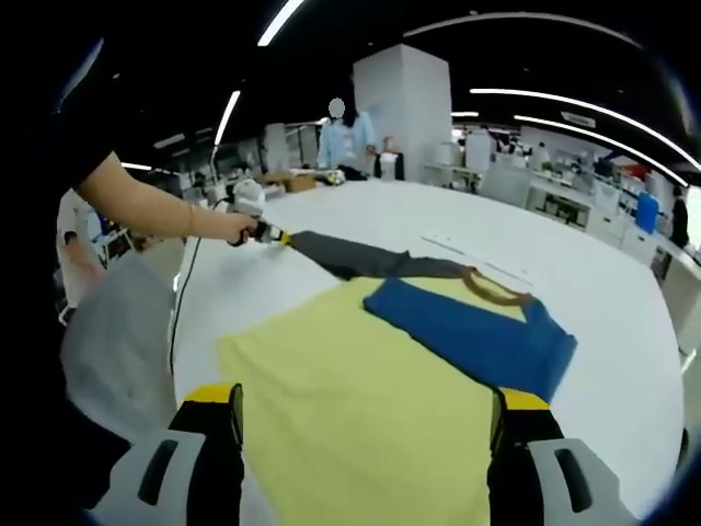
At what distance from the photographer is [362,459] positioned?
15.7 centimetres

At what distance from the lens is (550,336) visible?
0.236m

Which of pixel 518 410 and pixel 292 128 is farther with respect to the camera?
pixel 292 128

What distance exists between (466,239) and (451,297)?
0.848 feet

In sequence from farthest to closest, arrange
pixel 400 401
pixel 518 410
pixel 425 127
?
pixel 425 127 → pixel 400 401 → pixel 518 410

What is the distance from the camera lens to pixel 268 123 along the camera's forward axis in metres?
4.343

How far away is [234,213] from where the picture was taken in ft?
1.299

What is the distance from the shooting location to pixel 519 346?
234 mm

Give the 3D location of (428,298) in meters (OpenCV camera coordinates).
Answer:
(0.098, 0.026, 0.336)

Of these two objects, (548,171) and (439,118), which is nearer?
(439,118)

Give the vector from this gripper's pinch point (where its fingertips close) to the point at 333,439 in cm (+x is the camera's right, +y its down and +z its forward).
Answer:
(-3.8, 8.9, 4.7)

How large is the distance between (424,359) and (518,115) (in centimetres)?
686.0

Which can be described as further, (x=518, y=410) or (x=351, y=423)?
(x=351, y=423)

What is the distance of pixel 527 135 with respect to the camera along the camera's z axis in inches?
156.06

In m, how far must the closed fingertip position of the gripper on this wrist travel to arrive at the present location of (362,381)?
0.114

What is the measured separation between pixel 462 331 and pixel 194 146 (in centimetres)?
605.9

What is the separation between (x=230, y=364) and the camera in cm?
25.2

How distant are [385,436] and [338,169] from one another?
151.7cm

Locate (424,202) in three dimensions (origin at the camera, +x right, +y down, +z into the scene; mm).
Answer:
(238, -306, 840)

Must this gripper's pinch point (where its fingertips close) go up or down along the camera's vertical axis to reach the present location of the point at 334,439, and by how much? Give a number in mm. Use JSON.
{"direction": "down", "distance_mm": 88}

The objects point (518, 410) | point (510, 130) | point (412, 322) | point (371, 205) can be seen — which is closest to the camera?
point (518, 410)

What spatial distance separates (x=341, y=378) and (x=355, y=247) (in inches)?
12.84

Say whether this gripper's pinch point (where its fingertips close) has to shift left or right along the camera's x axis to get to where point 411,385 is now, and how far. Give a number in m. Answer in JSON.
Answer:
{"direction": "right", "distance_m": 0.039}

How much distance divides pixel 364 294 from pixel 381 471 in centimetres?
25.6

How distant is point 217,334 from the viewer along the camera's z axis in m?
0.299

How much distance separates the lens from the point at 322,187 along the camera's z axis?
1.275 meters

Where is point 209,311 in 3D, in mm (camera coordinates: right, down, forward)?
(-273, 54, 349)
